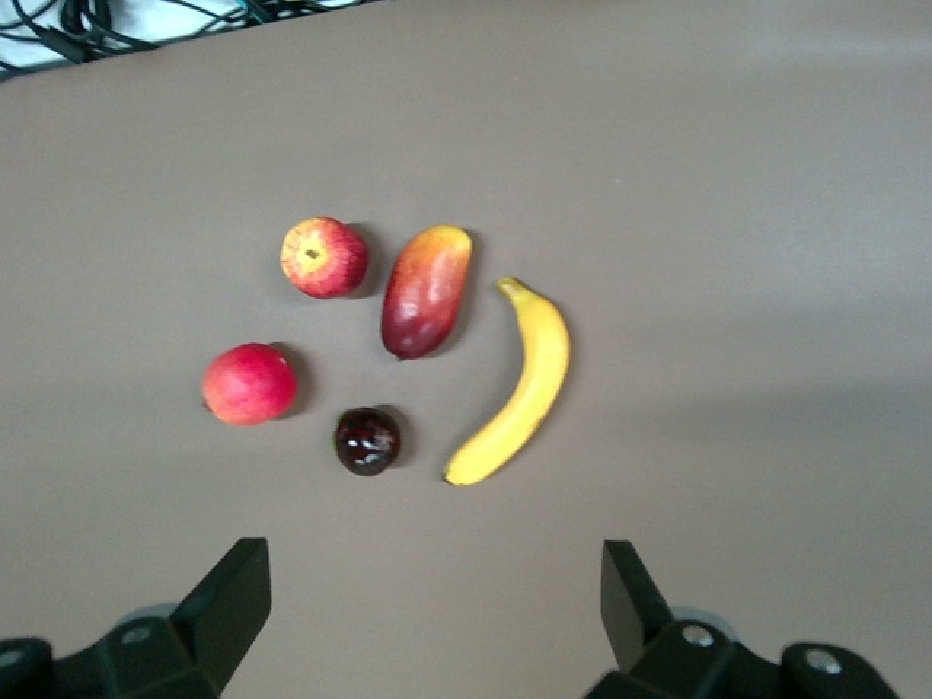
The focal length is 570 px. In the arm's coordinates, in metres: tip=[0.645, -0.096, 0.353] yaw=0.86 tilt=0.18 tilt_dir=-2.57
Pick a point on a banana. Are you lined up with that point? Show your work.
Banana: at (520, 386)
Spot straight below the gripper: (523, 413)
Error right in the picture ≈ -0.003 m
Error up in the picture ≈ 0.023 m
Picture right, in the arm's axes = (cos(yaw), sin(yaw)) = (cos(0.86), sin(0.86)) = (0.652, 0.758)
Picture up, in the arm's axes = (-sin(yaw), cos(yaw)) = (-0.758, 0.652)
Move = error right · picture right + error up · picture up = -0.003 · (0.652, 0.758) + 0.023 · (-0.758, 0.652) = (-0.019, 0.013) m
Target = tip + move = (0.645, -0.096) + (-0.019, 0.013) = (0.626, -0.083) m
Distance to move = √((-0.019)² + 0.013²) = 0.023 m
Lined up (within 0.02 m)? 0.023 ≥ 0.02, so no
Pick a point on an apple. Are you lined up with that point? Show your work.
Apple: at (322, 258)
Spot straight below the gripper: (523, 413)
Error right in the picture ≈ -0.163 m
Error up in the picture ≈ 0.134 m
Picture right, in the arm's axes = (cos(yaw), sin(yaw)) = (cos(0.86), sin(0.86)) = (0.652, 0.758)
Picture up, in the arm's axes = (-sin(yaw), cos(yaw)) = (-0.758, 0.652)
Move = error right · picture right + error up · picture up = -0.163 · (0.652, 0.758) + 0.134 · (-0.758, 0.652) = (-0.208, -0.036) m
Target = tip + move = (0.645, -0.096) + (-0.208, -0.036) = (0.437, -0.132) m
Distance to move = √((-0.208)² + (-0.036)²) = 0.211 m
Lined up (within 0.02 m)? 0.211 ≥ 0.02, so no
